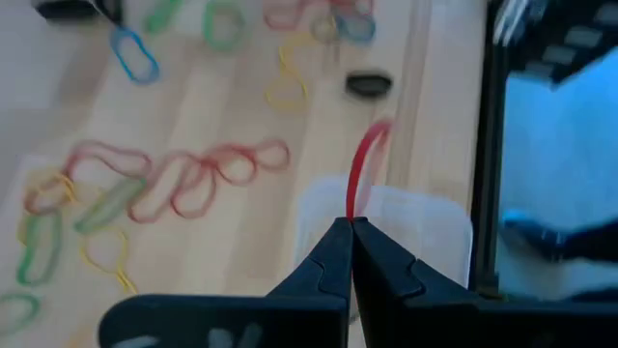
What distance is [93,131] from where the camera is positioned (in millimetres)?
329

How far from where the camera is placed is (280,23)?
0.366 m

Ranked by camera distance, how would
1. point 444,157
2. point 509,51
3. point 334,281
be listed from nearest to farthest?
point 334,281 < point 444,157 < point 509,51

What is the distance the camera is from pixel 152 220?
31.1cm

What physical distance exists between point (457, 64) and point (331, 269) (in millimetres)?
372

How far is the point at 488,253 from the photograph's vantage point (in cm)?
31.2

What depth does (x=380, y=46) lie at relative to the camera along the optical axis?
1.198 feet

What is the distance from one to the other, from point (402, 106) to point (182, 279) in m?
0.291

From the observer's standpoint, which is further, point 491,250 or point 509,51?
point 509,51

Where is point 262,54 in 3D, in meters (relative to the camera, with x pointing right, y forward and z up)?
(-0.057, 0.356, 0.140)

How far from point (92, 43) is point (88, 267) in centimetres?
24.6

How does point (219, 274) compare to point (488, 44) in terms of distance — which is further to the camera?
point (488, 44)

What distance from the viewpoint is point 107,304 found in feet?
0.961

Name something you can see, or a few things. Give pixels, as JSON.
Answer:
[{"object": "red rubber band", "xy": [352, 212]}]

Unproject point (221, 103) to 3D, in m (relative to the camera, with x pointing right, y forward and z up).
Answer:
(-0.099, 0.341, 0.080)

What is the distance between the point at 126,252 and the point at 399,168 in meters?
0.289

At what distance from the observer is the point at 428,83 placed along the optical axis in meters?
0.357

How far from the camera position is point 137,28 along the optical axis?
1.173 ft
